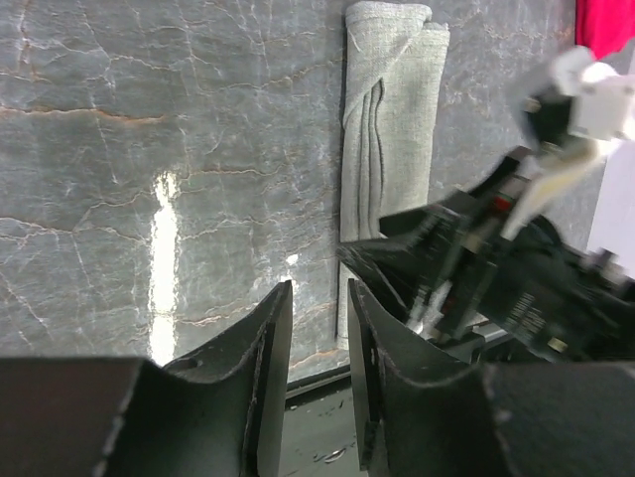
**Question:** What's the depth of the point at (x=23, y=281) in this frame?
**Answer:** Its depth is about 18.3 cm.

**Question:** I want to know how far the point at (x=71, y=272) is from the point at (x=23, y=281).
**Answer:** Straight line: 2.0 cm.

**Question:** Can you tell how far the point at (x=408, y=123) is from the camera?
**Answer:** 29.7 cm from the camera.

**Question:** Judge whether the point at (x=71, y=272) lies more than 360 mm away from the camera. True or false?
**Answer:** False.

